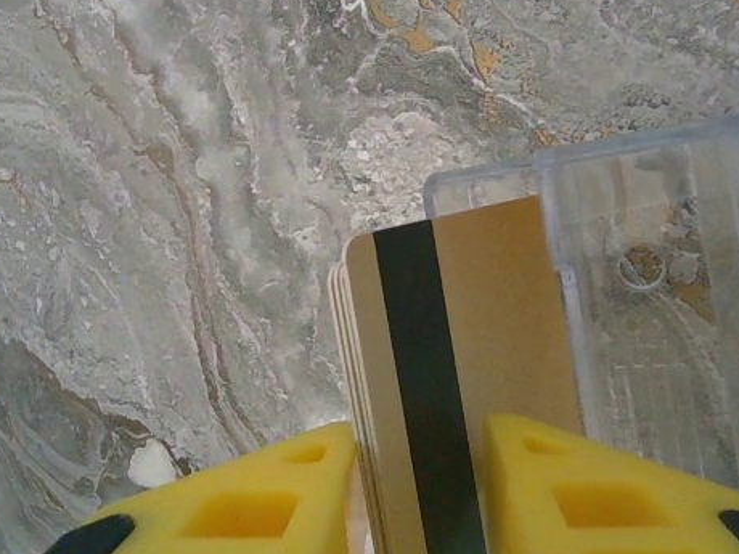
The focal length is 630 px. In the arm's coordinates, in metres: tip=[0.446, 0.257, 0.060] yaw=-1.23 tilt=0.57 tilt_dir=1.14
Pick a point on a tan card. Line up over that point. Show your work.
Tan card: at (465, 305)
Where the gripper would land: (425, 446)
Error right in the image ≈ 0.005 m
Error up in the image ≈ 0.020 m
Image right, in the arm's axes = (cos(yaw), sin(yaw)) = (cos(-1.23), sin(-1.23)) = (0.334, -0.942)
Image up, in the arm's axes = (-sin(yaw), cos(yaw)) = (0.942, 0.334)
Move = error right · image right + error up · image up = 0.005 · (0.334, -0.942) + 0.020 · (0.942, 0.334) = (0.021, 0.002) m
New position = tip + move = (0.446, 0.257) + (0.021, 0.002) = (0.467, 0.259) m
Length of the move = √(0.021² + 0.002²) = 0.021 m
Already lined up (within 0.02 m)? 0.021 ≥ 0.02, so no
